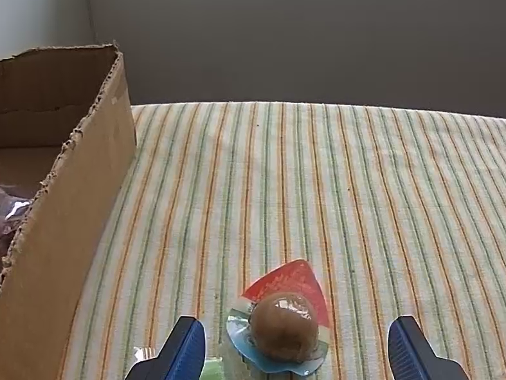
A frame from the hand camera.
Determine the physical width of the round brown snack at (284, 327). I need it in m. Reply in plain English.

The round brown snack at (284, 327): about 0.024 m.

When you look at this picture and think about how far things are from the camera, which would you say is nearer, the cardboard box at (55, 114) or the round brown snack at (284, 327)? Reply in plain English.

It looks like the round brown snack is nearer.

